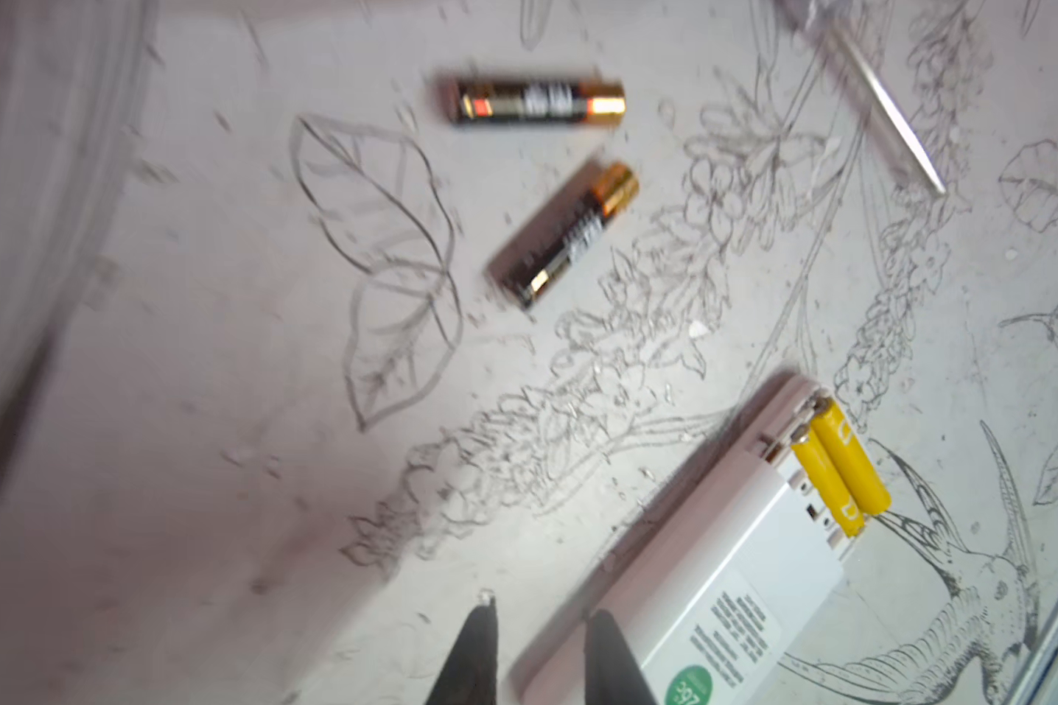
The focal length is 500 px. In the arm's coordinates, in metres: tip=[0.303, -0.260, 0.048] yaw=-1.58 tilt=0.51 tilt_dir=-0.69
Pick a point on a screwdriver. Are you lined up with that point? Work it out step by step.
Screwdriver: at (885, 106)
Spot straight below the gripper: (483, 547)
Offset right in the image ≈ 0.137 m
Offset up in the image ≈ 0.123 m
Image right, in the arm's axes = (cos(yaw), sin(yaw)) = (cos(-1.58), sin(-1.58)) = (-0.009, -1.000)
Image up, in the arm's axes = (-sin(yaw), cos(yaw)) = (1.000, -0.009)
Move = offset right * image right + offset up * image up = 0.137 * (-0.009, -1.000) + 0.123 * (1.000, -0.009) = (0.122, -0.138) m
New position = tip + move = (0.303, -0.260) + (0.122, -0.138) = (0.425, -0.398) m
Length of the move = sqrt(0.122^2 + (-0.138)^2) = 0.184 m
Lined up (within 0.02 m)? 0.184 >= 0.02, so no
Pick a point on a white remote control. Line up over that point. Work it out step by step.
White remote control: at (701, 596)
Spot straight below the gripper: (483, 547)
Offset right in the image ≈ 0.056 m
Offset up in the image ≈ -0.014 m
Image right, in the arm's axes = (cos(yaw), sin(yaw)) = (cos(-1.58), sin(-1.58)) = (-0.009, -1.000)
Image up, in the arm's axes = (-sin(yaw), cos(yaw)) = (1.000, -0.009)
Move = offset right * image right + offset up * image up = 0.056 * (-0.009, -1.000) + (-0.014) * (1.000, -0.009) = (-0.015, -0.056) m
New position = tip + move = (0.303, -0.260) + (-0.015, -0.056) = (0.288, -0.316) m
Length of the move = sqrt((-0.015)^2 + (-0.056)^2) = 0.058 m
Lined up already (within 0.02 m)? 0.058 >= 0.02, so no
